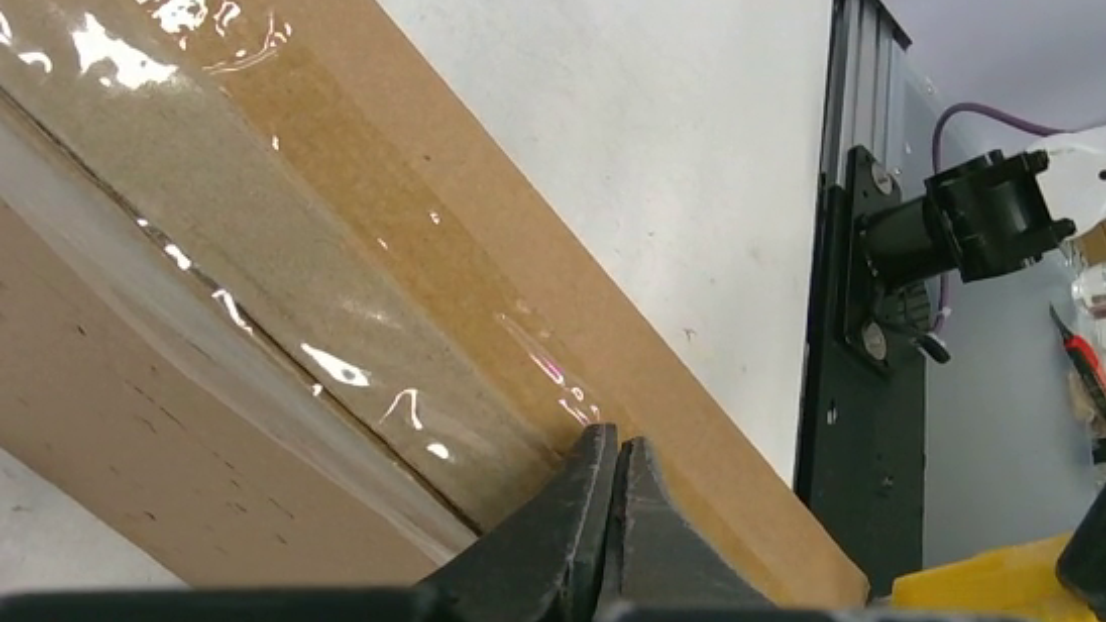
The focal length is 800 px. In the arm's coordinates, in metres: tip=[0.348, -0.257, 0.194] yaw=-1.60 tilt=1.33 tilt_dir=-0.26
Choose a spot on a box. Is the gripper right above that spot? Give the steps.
Box: at (223, 87)
Where the gripper would land: (281, 543)
Offset right in the image ≈ -0.075 m
Offset up in the image ≈ 0.048 m
Image right, in the arm's axes = (cos(yaw), sin(yaw)) = (cos(-1.60), sin(-1.60)) = (-0.029, -1.000)
Image up, in the arm's axes = (-sin(yaw), cos(yaw)) = (1.000, -0.029)
Move = offset right × image right + offset up × image up = -0.075 × (-0.029, -1.000) + 0.048 × (1.000, -0.029) = (0.050, 0.074) m
Goal = tip + move = (0.348, -0.257) + (0.050, 0.074) = (0.398, -0.183) m
Length of the move = √(0.050² + 0.074²) = 0.089 m
Lined up (within 0.02 m)? 0.089 ≥ 0.02, so no
